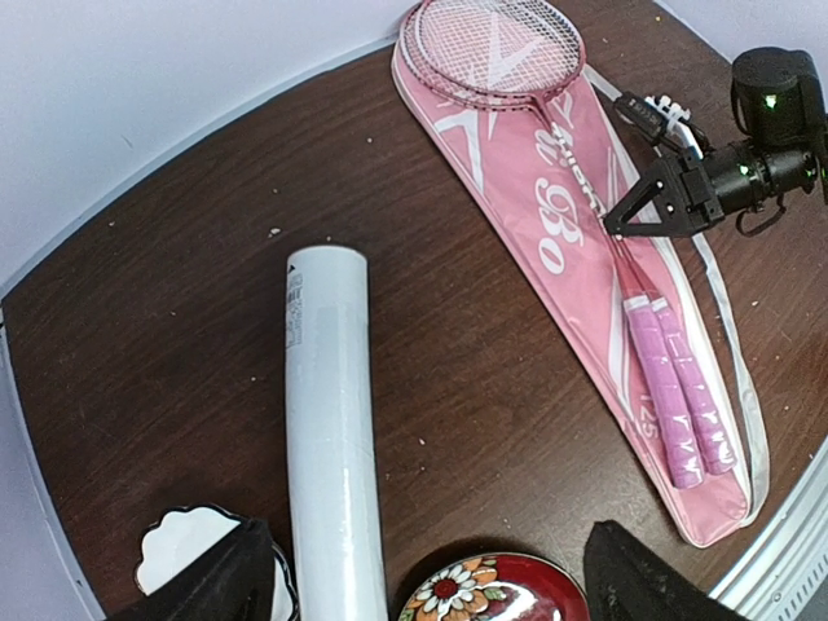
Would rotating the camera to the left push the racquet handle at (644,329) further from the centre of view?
yes

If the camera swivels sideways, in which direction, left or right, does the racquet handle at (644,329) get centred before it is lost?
right

